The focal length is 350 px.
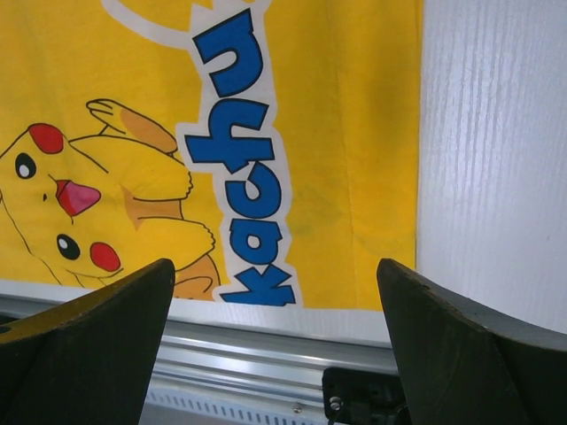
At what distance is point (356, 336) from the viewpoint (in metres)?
0.309

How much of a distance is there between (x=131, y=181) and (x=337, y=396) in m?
0.280

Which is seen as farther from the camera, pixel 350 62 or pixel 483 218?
pixel 483 218

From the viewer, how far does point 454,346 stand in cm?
8.5

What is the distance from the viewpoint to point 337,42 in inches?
7.98

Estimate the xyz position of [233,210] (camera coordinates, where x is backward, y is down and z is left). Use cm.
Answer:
(-27.5, -0.4, 3.9)

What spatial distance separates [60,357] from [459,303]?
98 millimetres

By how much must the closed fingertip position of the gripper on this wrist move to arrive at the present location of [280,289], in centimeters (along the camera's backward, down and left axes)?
(-15.4, 4.5, -0.1)

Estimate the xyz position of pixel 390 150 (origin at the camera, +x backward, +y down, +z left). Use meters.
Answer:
(-0.224, -0.042, -0.069)

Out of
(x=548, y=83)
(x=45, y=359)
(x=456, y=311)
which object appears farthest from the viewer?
(x=548, y=83)

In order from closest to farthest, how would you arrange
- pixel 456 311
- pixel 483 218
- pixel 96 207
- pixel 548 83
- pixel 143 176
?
pixel 456 311 → pixel 548 83 → pixel 483 218 → pixel 143 176 → pixel 96 207

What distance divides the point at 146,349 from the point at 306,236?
168mm

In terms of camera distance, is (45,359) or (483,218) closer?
(45,359)

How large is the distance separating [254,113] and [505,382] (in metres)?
0.206

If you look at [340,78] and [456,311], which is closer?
[456,311]

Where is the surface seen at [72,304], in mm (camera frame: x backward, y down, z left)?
(-94, 24, 58)

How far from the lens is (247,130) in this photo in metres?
0.241

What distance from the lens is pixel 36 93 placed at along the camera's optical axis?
0.274 m

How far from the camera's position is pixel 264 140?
24.1 centimetres

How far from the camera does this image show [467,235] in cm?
23.9

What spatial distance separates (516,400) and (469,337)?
1.5 centimetres

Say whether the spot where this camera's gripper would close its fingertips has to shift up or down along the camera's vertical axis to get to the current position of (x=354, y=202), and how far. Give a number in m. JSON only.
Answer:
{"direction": "up", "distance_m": 0.029}

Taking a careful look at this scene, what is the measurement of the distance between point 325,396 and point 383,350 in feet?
0.276

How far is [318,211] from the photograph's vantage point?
25.7cm

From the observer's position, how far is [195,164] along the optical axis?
0.869 ft

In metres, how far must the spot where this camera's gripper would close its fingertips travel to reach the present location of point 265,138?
0.117

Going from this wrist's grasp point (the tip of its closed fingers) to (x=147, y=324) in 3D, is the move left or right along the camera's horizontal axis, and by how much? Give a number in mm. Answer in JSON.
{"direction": "left", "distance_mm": 43}
